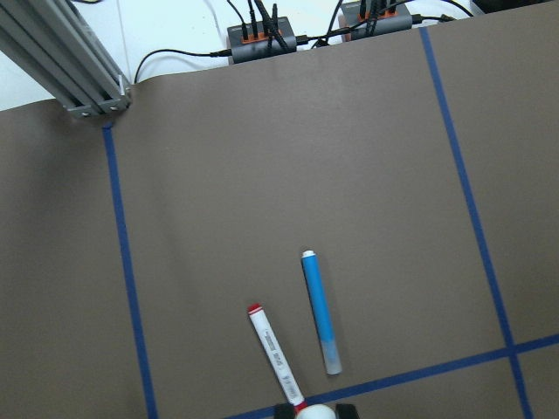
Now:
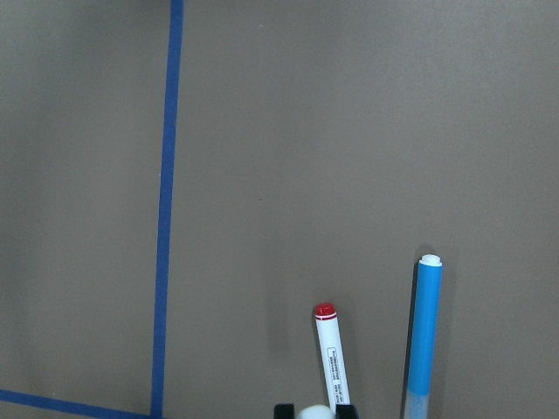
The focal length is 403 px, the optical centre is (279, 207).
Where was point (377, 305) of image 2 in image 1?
[286, 294]
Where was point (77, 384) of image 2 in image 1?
out of view
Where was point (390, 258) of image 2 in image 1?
[284, 261]
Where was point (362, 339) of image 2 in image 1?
[283, 319]
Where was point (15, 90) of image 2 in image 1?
out of view
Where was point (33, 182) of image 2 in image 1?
out of view
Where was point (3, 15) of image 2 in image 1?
out of view
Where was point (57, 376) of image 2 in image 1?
out of view
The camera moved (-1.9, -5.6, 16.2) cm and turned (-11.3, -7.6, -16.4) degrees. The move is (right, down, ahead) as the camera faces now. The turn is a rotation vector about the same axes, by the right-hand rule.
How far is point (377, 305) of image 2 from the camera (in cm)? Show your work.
In image 1: (286, 294)
Lens distortion: small
Corrected for the turn = (286, 294) rotated by (11.3, 7.6, 16.4) degrees = (325, 221)
Parallax in y = 221 - 305 = -84 px
Pixels from centre = 221 - 207 = 14 px
Depth = (focal length × move down - pixels from centre × move ahead) / parallax = (403 × (-5.6) - 14 × 16.2) / (-84) = (-2256.8 - 226.8) / (-84) = -2483.6 / (-84) = 29.6 cm
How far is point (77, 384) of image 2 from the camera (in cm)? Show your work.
In image 1: out of view, so can't triangulate
Depth by eye ≈ 32.6 cm
